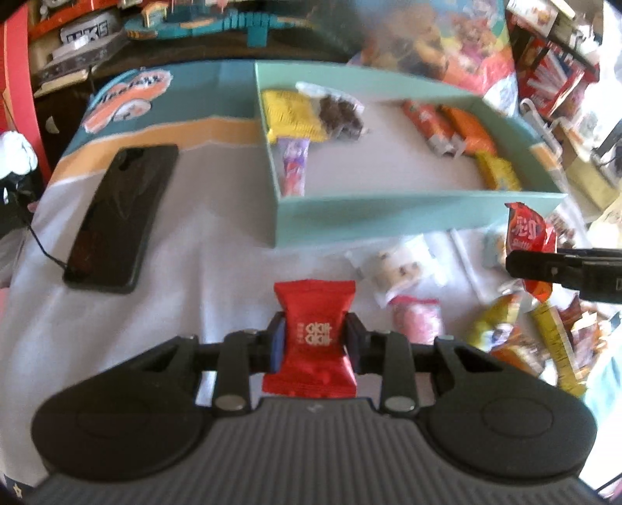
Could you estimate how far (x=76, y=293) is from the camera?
0.585 ft

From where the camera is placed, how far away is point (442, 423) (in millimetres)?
50

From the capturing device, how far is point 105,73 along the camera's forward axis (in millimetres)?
365

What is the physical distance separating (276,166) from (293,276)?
4.00 inches

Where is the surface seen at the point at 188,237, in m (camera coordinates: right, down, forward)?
(-0.103, -0.010, 0.223)

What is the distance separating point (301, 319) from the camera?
14.7 cm

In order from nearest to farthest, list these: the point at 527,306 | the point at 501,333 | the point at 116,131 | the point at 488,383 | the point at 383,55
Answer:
the point at 488,383
the point at 501,333
the point at 527,306
the point at 116,131
the point at 383,55

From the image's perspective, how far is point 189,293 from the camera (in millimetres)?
199

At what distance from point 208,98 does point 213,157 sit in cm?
13.4

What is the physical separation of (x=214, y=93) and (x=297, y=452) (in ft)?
1.37

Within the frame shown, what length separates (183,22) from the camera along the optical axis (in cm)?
37.8

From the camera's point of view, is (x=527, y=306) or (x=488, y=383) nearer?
(x=488, y=383)

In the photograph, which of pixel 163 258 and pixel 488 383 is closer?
pixel 488 383

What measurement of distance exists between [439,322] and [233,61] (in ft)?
1.61

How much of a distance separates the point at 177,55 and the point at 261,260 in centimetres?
46.3

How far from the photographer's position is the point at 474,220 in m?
0.27

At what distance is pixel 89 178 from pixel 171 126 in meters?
0.12

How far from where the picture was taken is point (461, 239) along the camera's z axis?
0.900 feet

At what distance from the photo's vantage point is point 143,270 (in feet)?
0.66

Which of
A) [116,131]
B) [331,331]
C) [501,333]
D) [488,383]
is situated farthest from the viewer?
[116,131]

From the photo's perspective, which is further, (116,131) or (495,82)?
(495,82)

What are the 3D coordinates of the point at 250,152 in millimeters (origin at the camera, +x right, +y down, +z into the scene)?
(-66, -102, 286)

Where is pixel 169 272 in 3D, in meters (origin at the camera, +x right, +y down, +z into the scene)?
(-0.112, 0.017, 0.205)
